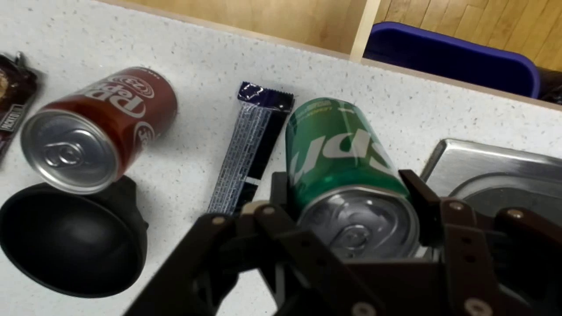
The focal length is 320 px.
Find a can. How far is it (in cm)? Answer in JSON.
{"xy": [86, 134], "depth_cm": 18.3}
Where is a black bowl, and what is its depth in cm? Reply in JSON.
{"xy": [73, 236], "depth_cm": 30.8}
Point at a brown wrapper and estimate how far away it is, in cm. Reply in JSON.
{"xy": [18, 78], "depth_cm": 25.9}
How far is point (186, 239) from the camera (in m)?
0.106
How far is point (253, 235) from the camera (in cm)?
11.7
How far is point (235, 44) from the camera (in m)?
0.256
